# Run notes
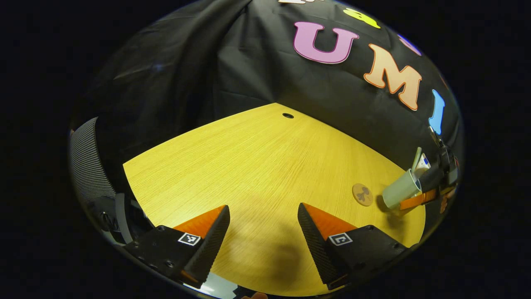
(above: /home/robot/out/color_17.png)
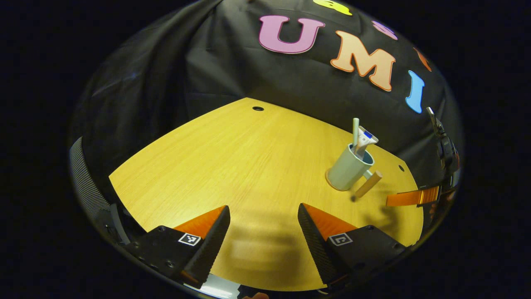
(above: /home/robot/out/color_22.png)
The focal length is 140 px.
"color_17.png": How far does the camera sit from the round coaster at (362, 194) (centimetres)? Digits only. 27.1
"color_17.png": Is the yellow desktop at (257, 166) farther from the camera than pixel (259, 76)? Nope.
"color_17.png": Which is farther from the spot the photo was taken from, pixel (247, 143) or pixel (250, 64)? pixel (250, 64)
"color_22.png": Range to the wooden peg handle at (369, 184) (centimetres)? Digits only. 21.2
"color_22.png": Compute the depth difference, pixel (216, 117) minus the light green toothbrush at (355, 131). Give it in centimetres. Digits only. 22.4
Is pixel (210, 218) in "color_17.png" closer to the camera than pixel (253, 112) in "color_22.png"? Yep.
